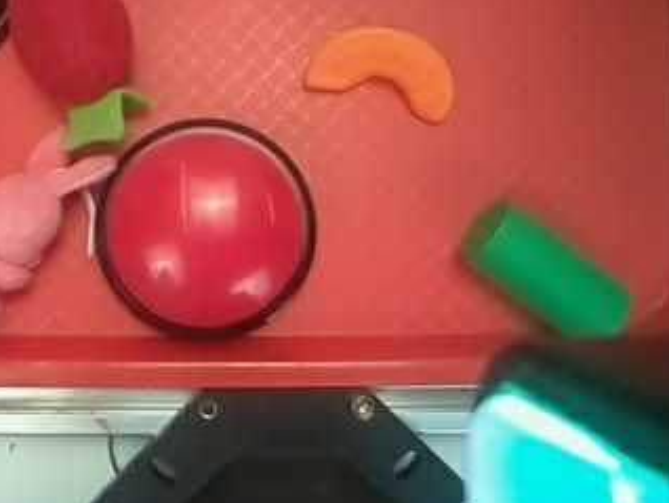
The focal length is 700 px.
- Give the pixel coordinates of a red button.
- (x=207, y=217)
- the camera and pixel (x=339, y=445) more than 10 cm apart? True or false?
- True
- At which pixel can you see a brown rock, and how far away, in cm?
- Not visible
